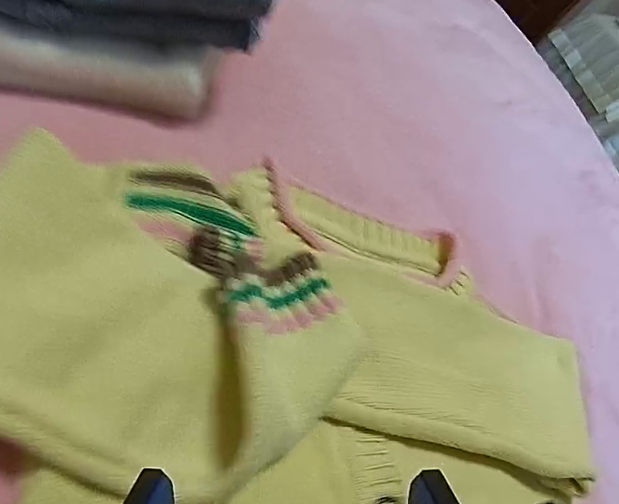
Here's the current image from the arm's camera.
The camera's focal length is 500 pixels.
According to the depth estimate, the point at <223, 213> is 9.5 inches from the camera.
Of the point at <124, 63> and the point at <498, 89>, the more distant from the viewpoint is the point at <498, 89>.
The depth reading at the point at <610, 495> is 11.8 inches.
